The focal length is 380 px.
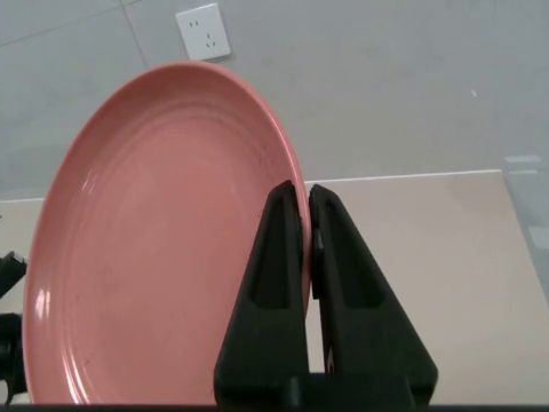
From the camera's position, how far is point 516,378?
329mm

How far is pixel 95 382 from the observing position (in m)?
0.166

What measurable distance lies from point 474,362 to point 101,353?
335mm

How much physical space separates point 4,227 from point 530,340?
1138mm

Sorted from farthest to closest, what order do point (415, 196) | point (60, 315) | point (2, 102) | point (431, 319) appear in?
point (2, 102), point (415, 196), point (431, 319), point (60, 315)

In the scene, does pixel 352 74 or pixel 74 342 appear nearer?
pixel 74 342

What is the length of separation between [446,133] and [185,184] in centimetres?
58.4

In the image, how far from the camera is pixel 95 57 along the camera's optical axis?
744 mm

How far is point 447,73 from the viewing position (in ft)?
1.893

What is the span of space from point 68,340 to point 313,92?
57.3cm

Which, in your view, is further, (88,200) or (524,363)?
(524,363)

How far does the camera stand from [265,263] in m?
0.090

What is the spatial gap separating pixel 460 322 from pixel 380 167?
36.9 cm

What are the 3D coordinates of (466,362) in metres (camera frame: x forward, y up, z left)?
(0.353, -0.150, -0.184)

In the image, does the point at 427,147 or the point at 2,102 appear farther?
the point at 2,102

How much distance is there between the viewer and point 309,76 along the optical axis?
643 millimetres

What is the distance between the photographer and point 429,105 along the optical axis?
613 mm

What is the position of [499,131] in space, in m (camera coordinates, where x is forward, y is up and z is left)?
(0.605, 0.123, -0.369)

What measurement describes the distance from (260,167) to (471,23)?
1.786ft

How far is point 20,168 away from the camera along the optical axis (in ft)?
3.406

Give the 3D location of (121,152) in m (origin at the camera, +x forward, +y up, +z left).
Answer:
(0.187, 0.027, 0.077)

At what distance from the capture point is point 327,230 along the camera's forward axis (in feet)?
0.329

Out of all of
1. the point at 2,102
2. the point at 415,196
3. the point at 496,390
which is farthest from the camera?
the point at 2,102
